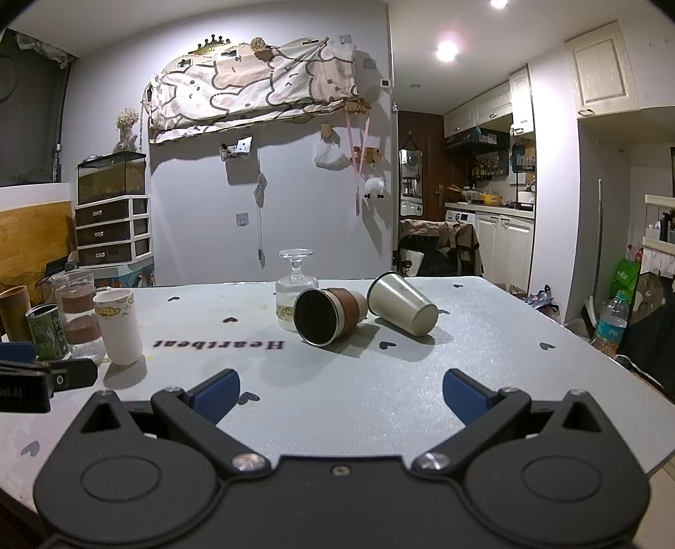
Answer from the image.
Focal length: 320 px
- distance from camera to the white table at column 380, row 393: 32.6 centimeters
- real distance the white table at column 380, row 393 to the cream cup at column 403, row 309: 16.5 centimeters
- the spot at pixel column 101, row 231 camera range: 106.3 centimeters
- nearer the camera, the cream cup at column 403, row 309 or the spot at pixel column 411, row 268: The cream cup at column 403, row 309
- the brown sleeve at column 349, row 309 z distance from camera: 44.8 centimeters
